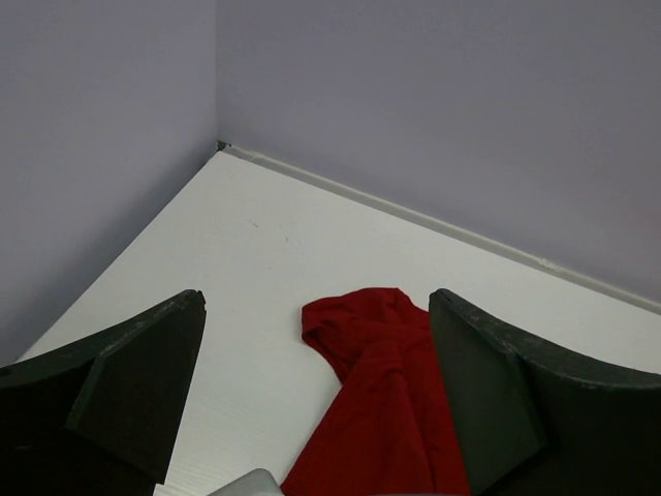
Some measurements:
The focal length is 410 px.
Estimate the depth separation of point [446, 188] relative to point [578, 146].
Answer:
Around 11.0 cm
What depth does the camera see point [151, 160] at?
Answer:
Around 56.1 cm
Find the distance between point [19, 430] and the camera.
Answer:
Around 6.3 cm
Point [161, 337] is it farther from camera than point [440, 305]?
Answer:
No
Estimate how far from the lens point [514, 261] is.
Answer:
Around 66.8 cm
what is distance between point [161, 337] and point [578, 146]
Answer:
Around 60.7 cm
